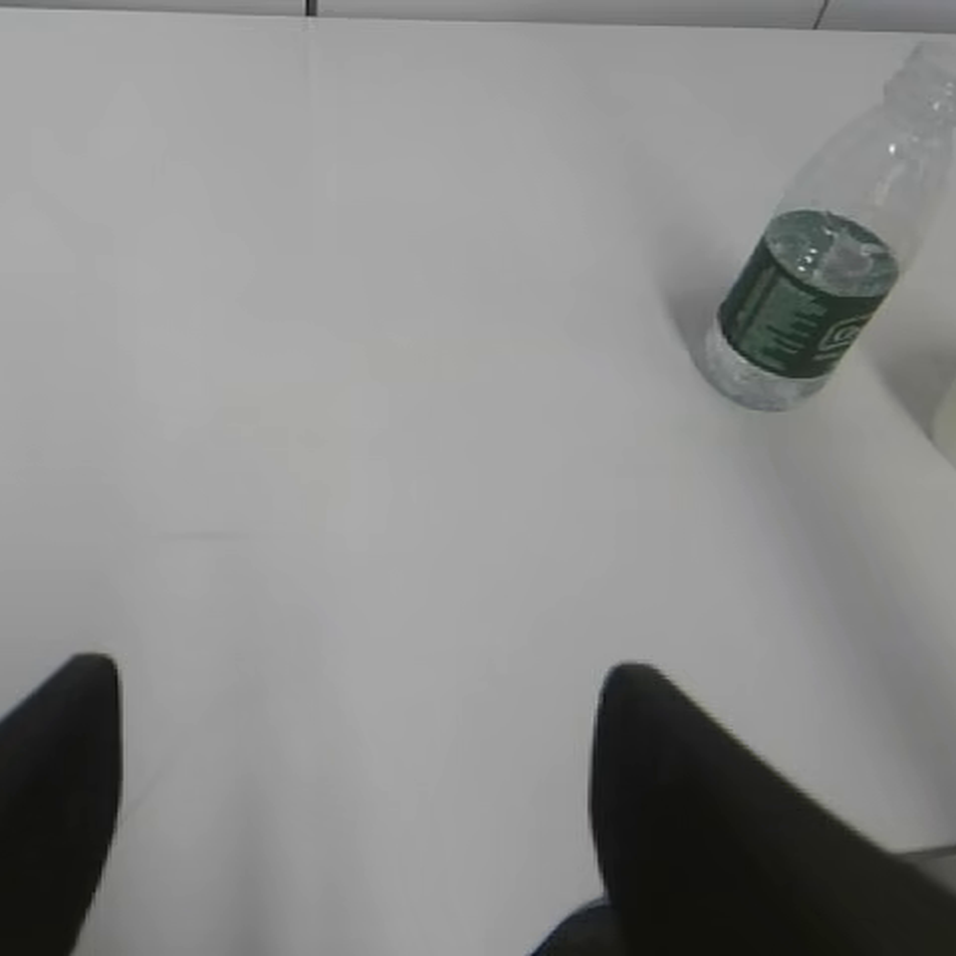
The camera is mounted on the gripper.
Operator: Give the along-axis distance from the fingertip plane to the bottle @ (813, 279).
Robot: Roughly 12.0 in.
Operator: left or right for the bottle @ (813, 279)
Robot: Right.
